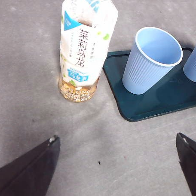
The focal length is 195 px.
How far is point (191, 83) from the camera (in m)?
0.461
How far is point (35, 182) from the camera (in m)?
0.094
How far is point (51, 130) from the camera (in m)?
0.314
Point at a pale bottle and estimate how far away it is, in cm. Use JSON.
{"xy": [84, 45], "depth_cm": 23.3}
